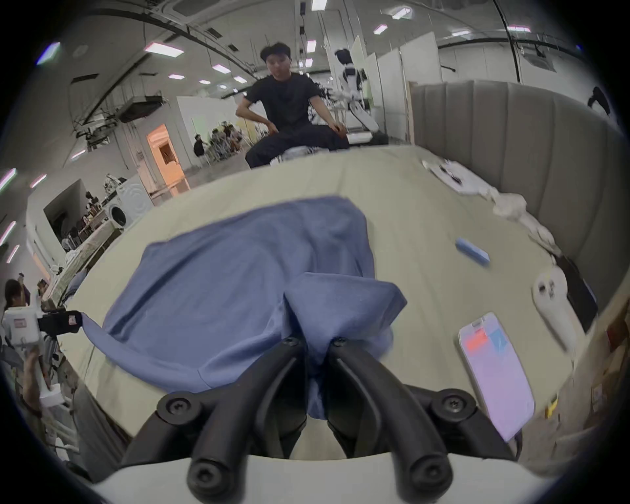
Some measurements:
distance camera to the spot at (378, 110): 124.6 in
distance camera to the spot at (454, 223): 12.2 in
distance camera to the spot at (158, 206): 38.7 in
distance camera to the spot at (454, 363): 5.7 in
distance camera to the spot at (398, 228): 12.9 in
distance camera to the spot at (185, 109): 167.4 in
